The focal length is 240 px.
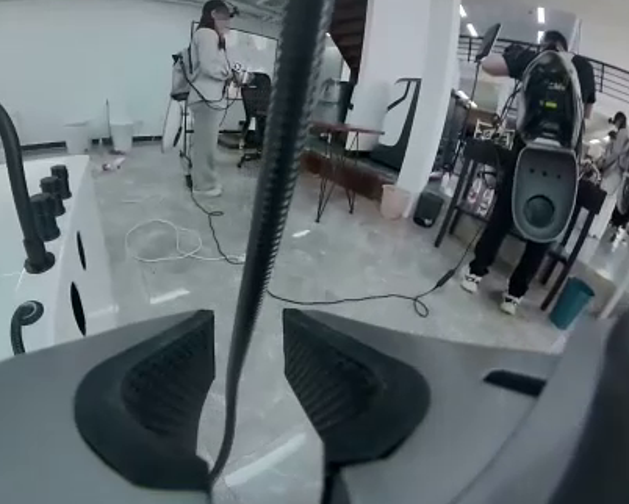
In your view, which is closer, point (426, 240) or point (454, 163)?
point (426, 240)

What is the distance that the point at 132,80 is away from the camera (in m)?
2.264

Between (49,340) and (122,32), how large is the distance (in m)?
4.366

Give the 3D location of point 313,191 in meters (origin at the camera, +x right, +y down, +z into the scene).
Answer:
(0.005, -0.632, 2.462)

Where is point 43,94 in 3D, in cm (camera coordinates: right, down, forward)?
(-373.7, -207.1, 138.2)

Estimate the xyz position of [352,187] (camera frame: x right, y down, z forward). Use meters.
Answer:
(0.458, -0.730, 2.691)

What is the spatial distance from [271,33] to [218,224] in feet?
14.208

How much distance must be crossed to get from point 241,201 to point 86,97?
3.208 m

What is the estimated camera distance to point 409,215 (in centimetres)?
238.8

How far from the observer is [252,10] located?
2634mm

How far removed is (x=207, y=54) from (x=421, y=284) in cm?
211.2

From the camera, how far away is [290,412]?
740 mm

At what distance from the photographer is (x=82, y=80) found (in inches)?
67.50

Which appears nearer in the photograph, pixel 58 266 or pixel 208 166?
pixel 58 266

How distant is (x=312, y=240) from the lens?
64.86 inches

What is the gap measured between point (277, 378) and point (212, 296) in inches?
18.20

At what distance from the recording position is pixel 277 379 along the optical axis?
81.9cm

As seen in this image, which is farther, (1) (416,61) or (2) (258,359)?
(1) (416,61)

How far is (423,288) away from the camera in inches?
58.17

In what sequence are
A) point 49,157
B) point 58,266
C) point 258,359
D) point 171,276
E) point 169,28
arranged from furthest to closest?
point 169,28, point 49,157, point 171,276, point 258,359, point 58,266

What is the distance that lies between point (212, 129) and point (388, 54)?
2296 millimetres

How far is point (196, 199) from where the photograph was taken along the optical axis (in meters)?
1.741

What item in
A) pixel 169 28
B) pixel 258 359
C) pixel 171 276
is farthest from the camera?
pixel 169 28
